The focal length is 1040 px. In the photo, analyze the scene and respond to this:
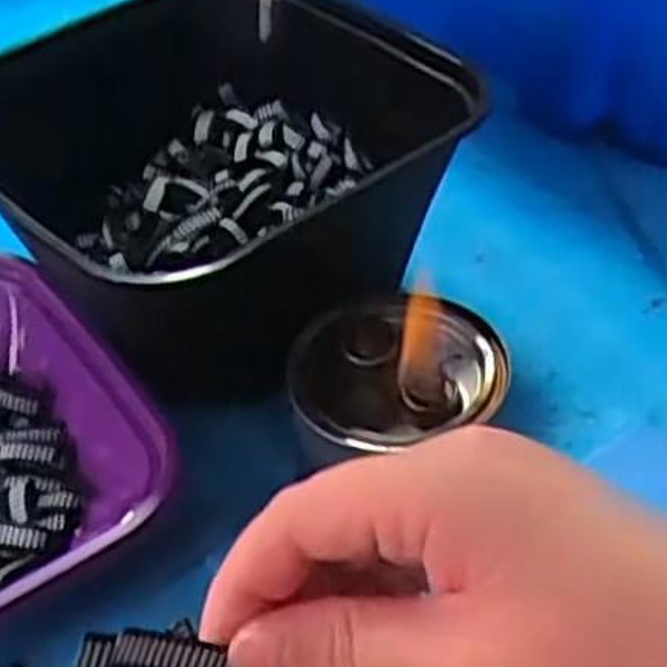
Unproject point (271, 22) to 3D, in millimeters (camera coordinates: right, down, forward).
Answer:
(-28, -144, 500)

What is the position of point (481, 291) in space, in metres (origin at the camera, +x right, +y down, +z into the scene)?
(0.069, -0.020, 0.488)

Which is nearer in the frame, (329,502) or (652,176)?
(329,502)

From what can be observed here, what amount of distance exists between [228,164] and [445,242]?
109 millimetres

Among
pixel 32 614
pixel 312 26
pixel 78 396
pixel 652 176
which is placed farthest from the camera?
pixel 652 176

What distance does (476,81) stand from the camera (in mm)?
424

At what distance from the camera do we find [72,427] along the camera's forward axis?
17.17 inches

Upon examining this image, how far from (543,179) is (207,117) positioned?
0.174 m

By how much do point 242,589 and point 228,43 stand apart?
342mm

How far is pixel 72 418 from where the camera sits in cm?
43.6

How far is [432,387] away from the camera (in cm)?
37.3

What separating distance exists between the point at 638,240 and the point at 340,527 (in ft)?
1.056

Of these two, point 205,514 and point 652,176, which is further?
point 652,176

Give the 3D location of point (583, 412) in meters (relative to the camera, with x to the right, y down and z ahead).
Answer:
(0.105, 0.033, 0.432)

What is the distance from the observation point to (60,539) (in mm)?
391

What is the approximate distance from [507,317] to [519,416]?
0.192 feet

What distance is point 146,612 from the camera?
377 millimetres

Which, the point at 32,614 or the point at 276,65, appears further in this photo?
the point at 276,65

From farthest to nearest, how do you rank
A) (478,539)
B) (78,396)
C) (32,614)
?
(78,396) → (32,614) → (478,539)

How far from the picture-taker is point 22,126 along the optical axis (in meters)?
0.477

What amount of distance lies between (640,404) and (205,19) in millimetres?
277

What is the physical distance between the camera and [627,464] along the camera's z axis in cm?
40.6

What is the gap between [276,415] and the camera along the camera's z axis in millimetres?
419
